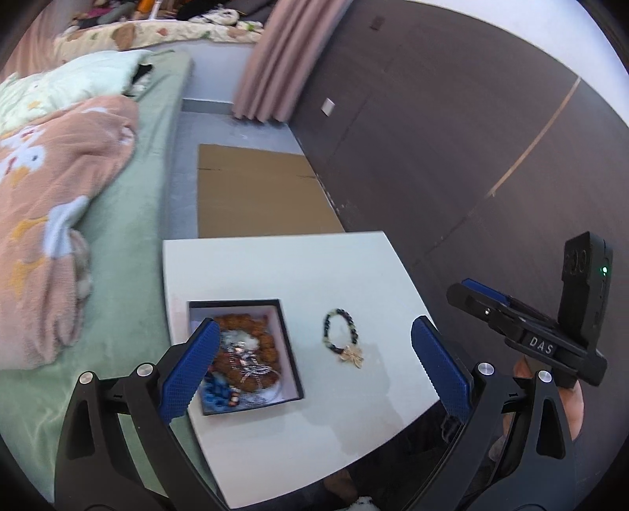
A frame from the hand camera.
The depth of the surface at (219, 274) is 31.7 centimetres.
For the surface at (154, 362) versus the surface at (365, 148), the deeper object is the surface at (365, 148).
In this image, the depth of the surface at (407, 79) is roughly 78.4 centimetres.
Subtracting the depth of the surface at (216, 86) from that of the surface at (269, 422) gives -103.8 centimetres.
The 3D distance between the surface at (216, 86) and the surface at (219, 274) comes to 159.3 centimetres.
